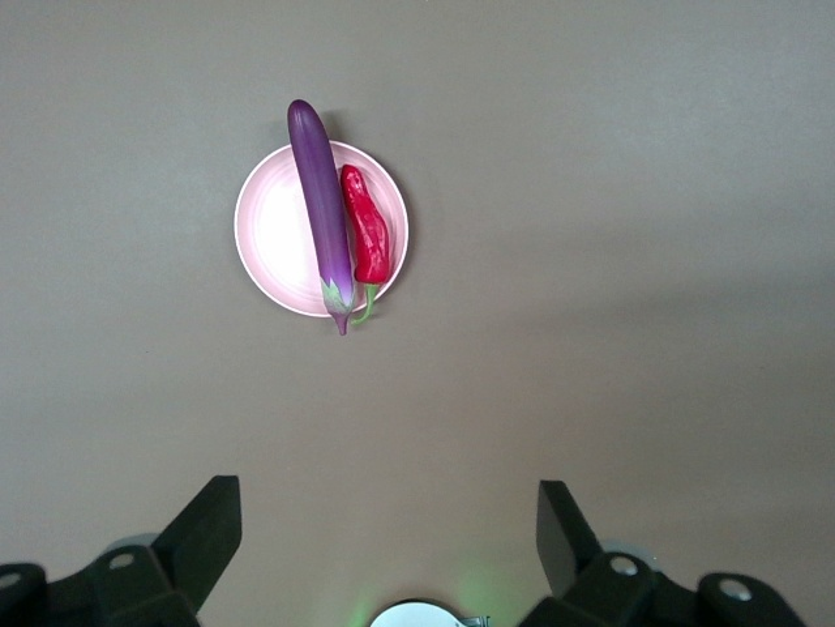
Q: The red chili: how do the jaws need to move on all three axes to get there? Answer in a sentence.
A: Move 4.5 centimetres to the left, 8.3 centimetres up and 40.8 centimetres forward.
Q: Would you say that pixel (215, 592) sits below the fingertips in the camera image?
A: Yes.
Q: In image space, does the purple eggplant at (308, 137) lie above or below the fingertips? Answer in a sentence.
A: In the frame, the purple eggplant at (308, 137) is above the fingertips.
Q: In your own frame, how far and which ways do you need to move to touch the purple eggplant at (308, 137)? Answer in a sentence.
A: It's 10.5 centimetres to the left, 21.5 centimetres up and 36.9 centimetres forward.
